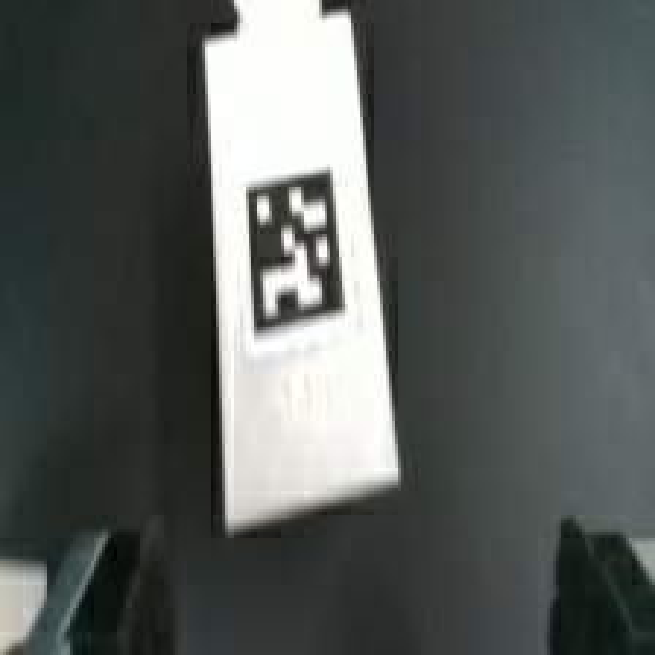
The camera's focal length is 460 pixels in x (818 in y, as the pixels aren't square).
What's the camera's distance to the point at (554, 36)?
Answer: 16.1cm
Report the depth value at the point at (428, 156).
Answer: 15.5cm
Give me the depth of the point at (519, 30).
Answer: 16.1cm
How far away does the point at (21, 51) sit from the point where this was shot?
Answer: 15.9cm
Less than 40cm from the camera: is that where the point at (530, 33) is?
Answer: yep
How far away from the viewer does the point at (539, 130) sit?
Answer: 15.7cm
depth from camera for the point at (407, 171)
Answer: 15.4cm
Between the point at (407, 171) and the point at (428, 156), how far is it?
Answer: 0.8cm
